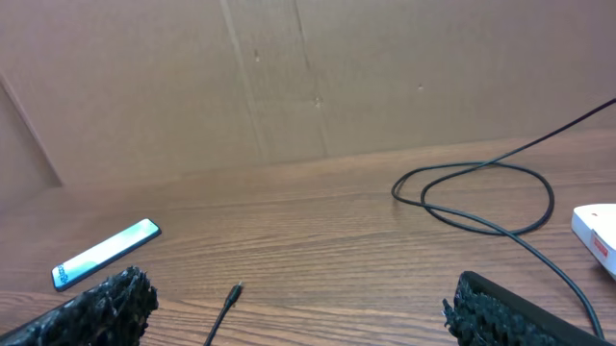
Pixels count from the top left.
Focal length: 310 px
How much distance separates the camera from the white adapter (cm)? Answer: 28.6 cm.
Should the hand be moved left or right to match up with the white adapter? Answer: Right.
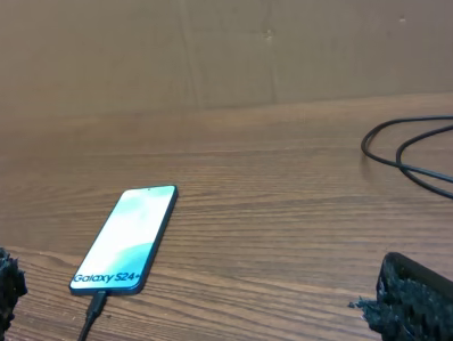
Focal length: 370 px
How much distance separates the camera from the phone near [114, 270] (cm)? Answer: 35.1 cm.
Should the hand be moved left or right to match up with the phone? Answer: Left.
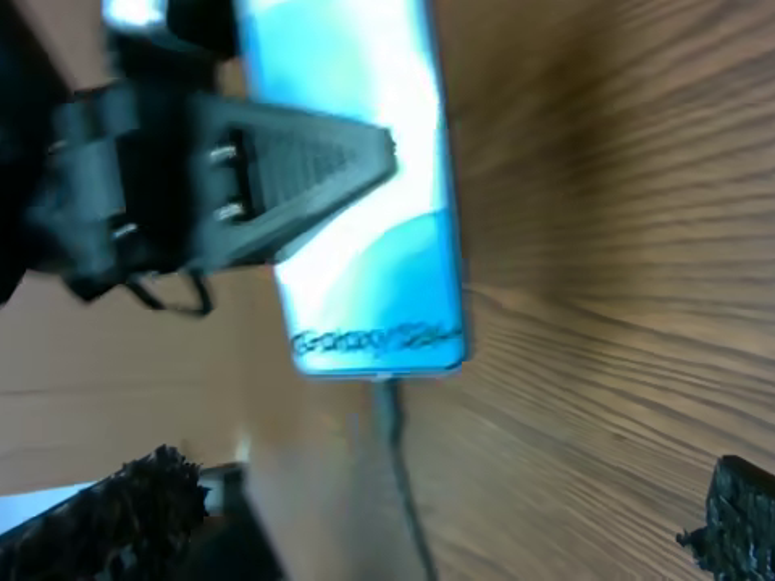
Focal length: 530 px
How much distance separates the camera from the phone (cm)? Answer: 17.1 cm.
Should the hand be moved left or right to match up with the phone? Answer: Left.
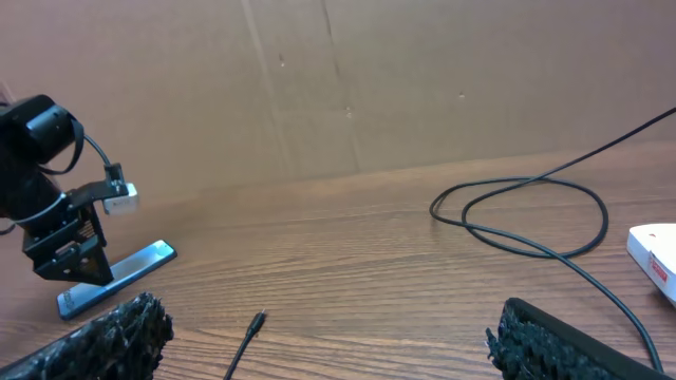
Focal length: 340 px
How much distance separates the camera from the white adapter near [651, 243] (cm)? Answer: 28.6 cm.
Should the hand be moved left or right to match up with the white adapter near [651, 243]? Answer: Right.
